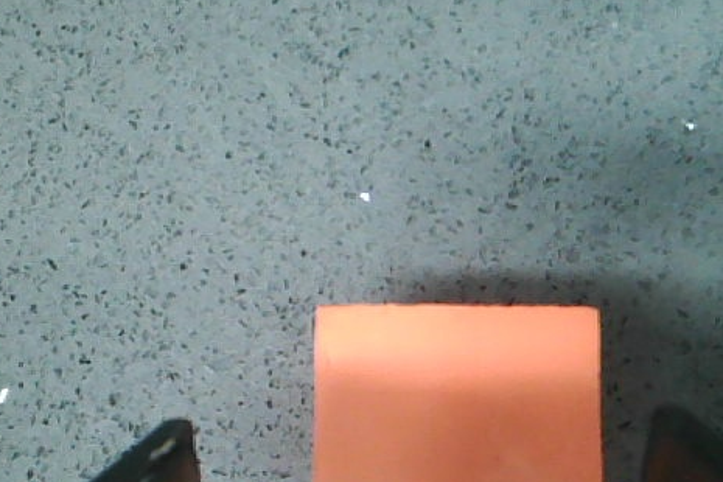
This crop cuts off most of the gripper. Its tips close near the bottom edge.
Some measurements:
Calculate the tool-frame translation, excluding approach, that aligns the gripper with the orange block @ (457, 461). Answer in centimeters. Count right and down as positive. (+0.4, +2.1)
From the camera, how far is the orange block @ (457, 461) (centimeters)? 15.4
